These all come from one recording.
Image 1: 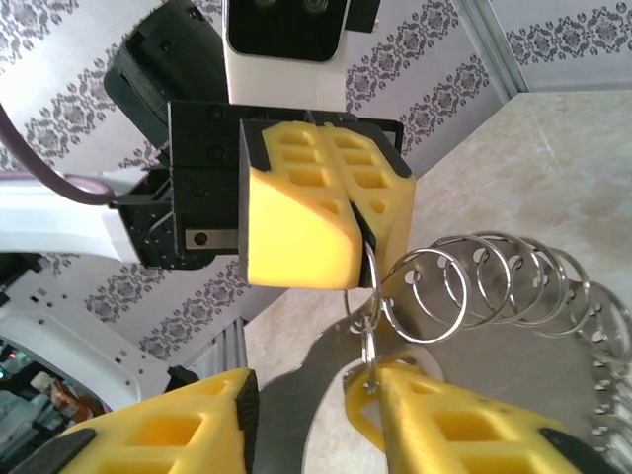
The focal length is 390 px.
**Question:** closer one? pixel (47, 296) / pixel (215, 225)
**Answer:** pixel (215, 225)

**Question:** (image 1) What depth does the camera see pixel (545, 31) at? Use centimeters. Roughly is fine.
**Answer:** 63cm

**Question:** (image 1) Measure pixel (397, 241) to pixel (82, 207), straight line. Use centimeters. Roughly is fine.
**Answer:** 25cm

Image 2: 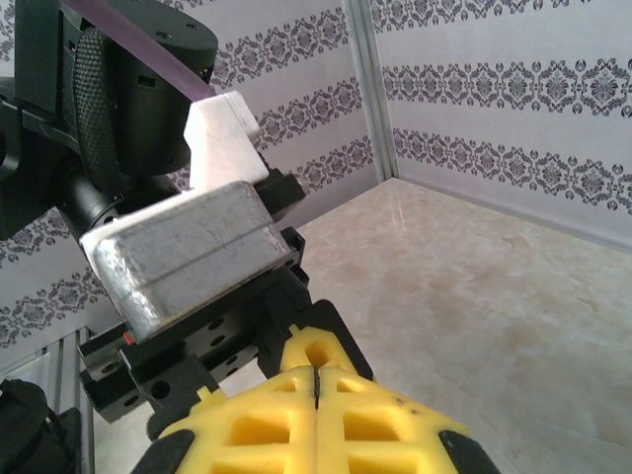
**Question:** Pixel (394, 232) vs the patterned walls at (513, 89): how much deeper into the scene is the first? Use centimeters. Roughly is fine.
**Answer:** 13cm

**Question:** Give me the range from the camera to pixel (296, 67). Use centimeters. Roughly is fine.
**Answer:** 76cm

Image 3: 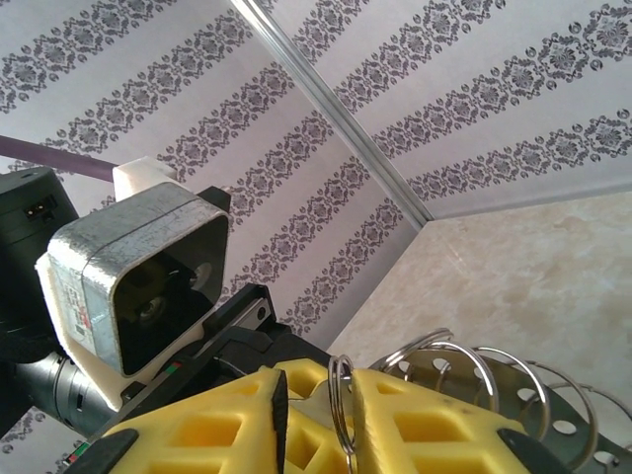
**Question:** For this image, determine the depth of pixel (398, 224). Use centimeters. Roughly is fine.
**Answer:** 96cm

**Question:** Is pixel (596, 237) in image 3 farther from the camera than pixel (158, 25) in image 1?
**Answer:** yep

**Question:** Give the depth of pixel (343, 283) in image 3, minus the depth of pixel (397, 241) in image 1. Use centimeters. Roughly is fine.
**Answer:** 78cm

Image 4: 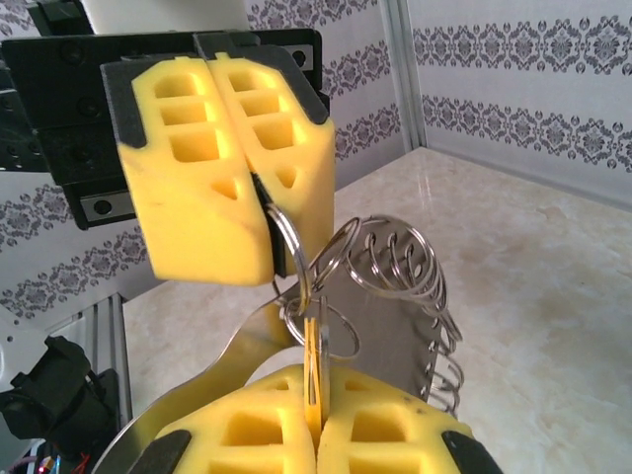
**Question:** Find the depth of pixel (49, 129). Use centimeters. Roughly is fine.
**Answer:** 12cm

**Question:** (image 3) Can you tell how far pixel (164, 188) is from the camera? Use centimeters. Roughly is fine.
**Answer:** 11cm

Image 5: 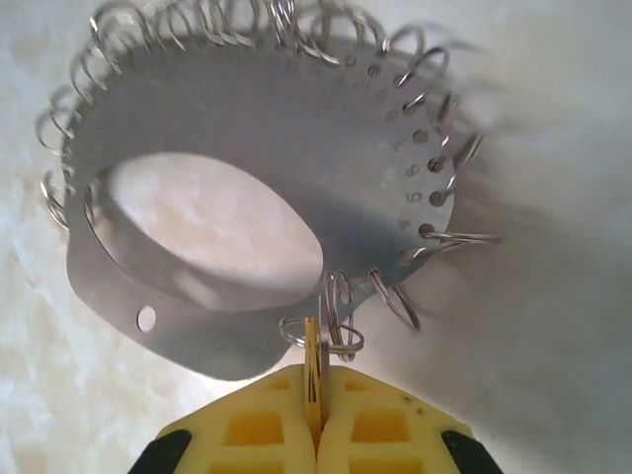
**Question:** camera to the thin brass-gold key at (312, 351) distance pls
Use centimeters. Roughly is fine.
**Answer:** 8cm

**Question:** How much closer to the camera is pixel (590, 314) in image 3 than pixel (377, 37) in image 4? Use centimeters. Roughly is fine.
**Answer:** 35cm

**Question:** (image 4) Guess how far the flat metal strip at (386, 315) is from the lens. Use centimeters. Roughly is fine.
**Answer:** 14cm

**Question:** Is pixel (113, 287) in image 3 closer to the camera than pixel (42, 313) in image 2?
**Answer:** yep

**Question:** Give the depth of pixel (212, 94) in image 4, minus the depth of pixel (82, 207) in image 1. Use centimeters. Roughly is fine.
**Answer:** -17cm

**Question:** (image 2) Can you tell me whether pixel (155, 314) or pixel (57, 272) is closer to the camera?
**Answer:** pixel (155, 314)

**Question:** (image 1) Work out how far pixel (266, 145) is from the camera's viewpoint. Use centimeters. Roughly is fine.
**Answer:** 12cm

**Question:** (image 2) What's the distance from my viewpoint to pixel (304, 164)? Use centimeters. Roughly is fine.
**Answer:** 84cm

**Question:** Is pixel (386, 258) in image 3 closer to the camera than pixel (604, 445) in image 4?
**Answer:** nope

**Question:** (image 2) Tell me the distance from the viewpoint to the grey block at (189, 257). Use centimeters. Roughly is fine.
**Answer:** 9cm

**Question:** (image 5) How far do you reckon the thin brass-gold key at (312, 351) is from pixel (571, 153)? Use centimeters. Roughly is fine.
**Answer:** 9cm

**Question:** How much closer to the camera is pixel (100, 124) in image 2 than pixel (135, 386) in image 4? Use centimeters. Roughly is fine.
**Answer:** 38cm

